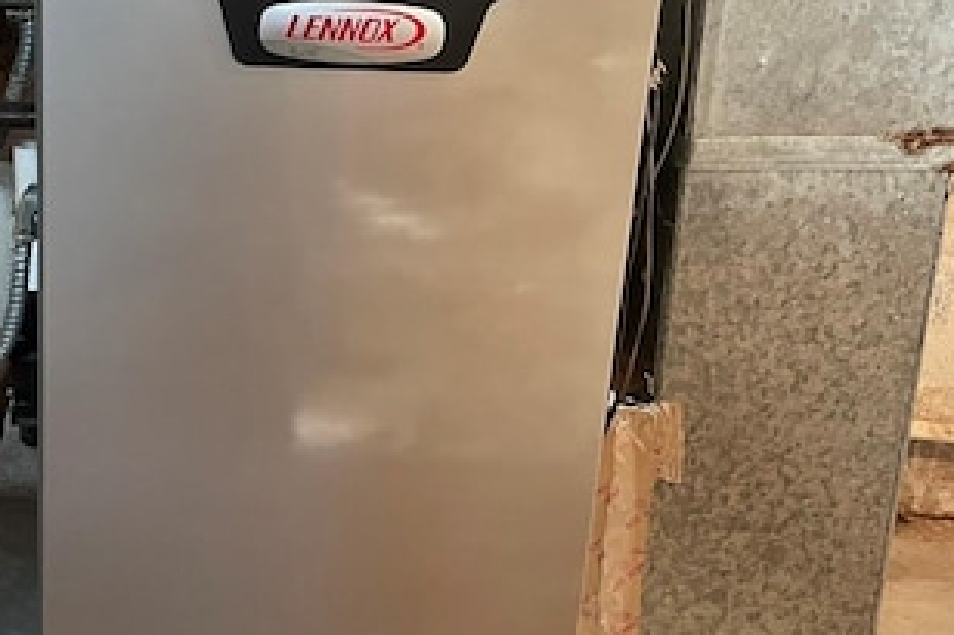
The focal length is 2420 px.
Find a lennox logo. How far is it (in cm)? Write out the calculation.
Location: (351, 32)
Edge pixels: (261, 29), (444, 35)
Size in pixels = √((444 - 261)² + (35 - 29)²) = 183 px
Actual size ≈ 14.3 cm
Depth = focal length · actual size / size in pixels = 2420 · 14.3 / 183 = 189.1 cm
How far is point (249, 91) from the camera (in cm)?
190.7
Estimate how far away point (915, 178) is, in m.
2.139
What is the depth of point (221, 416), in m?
1.998
